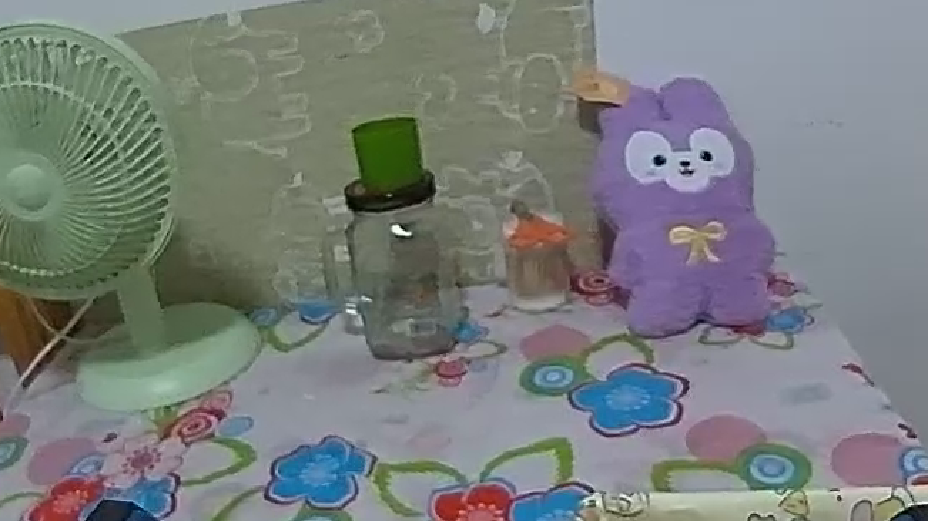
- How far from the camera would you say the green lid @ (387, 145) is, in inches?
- approximately 25.7 in
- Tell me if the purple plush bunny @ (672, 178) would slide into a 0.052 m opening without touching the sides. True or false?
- false
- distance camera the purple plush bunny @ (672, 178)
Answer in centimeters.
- approximately 69.4 cm
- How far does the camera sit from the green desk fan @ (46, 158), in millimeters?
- approximately 543 mm
